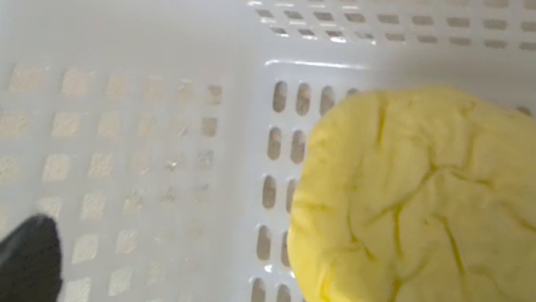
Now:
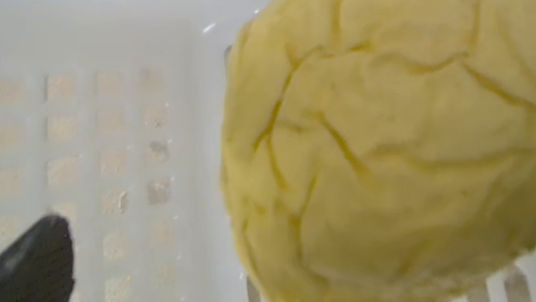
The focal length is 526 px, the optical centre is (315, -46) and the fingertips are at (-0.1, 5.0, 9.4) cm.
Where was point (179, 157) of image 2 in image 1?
[220, 165]
